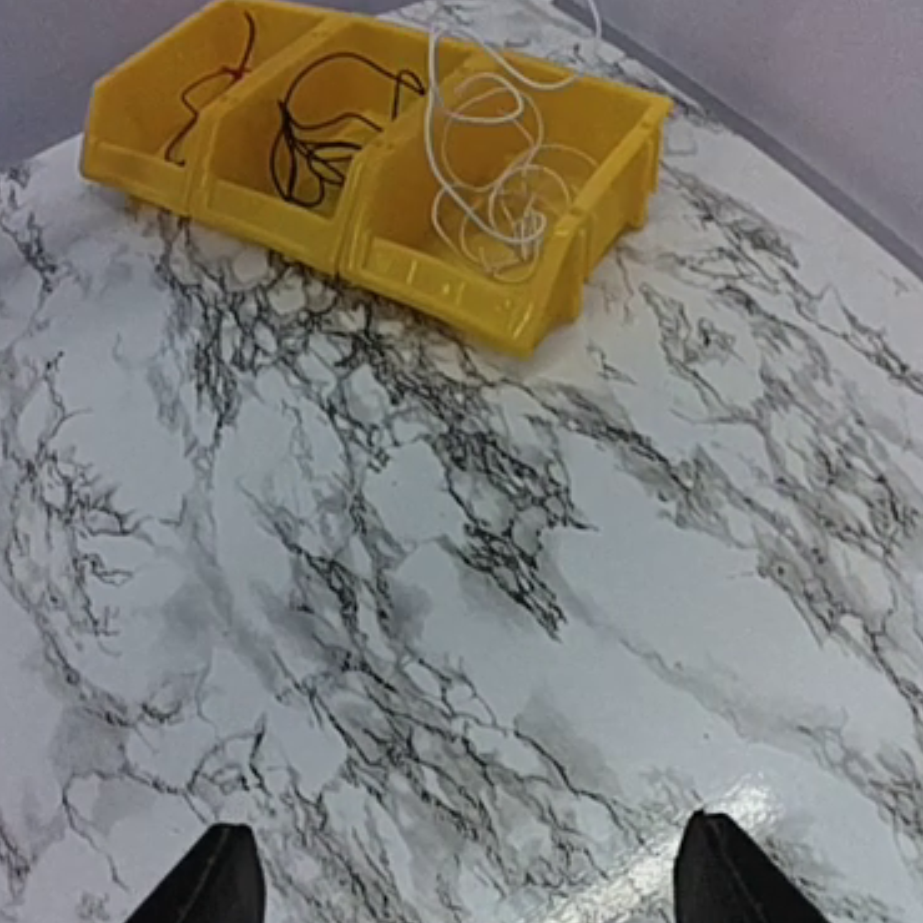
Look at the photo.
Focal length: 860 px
The distance separating the tray at pixel 432,278 from the fingertips is 374 millimetres.
